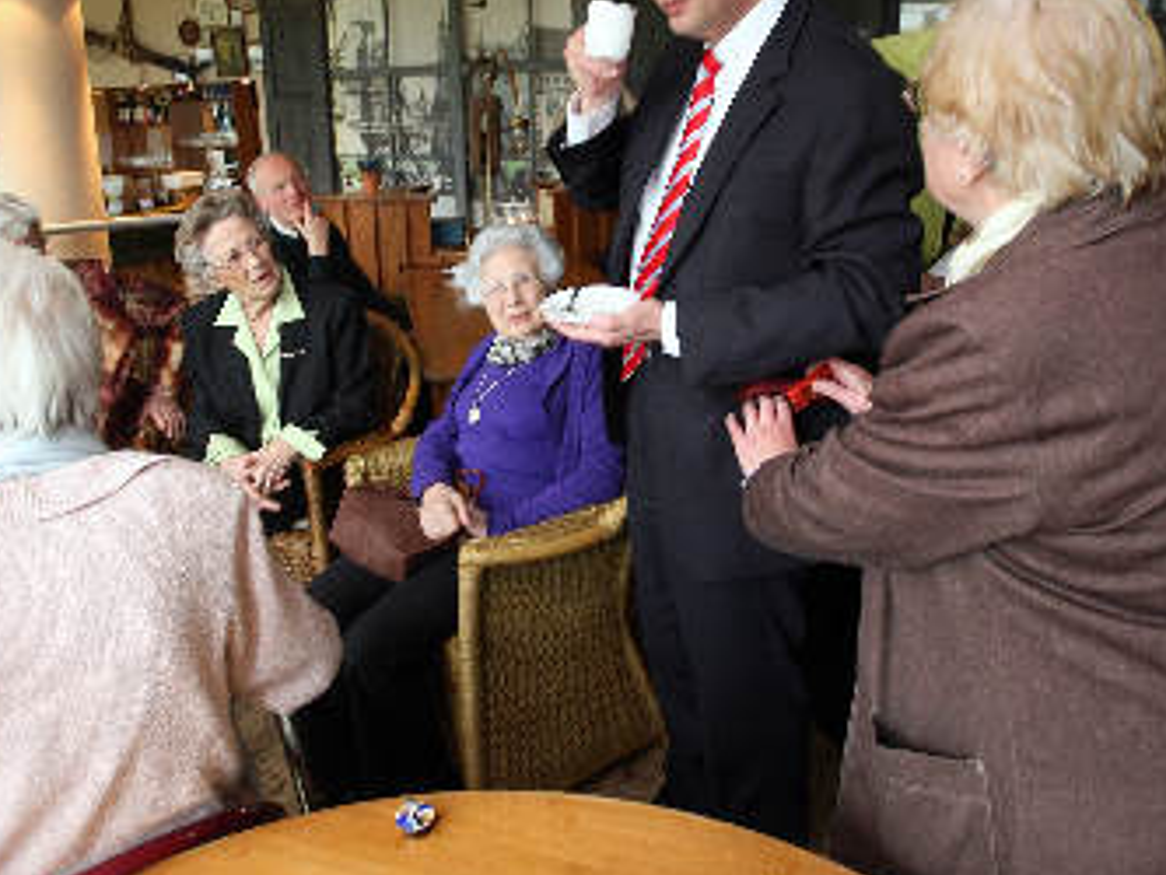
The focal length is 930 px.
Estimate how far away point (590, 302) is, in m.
1.43
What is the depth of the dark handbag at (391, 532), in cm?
212.7
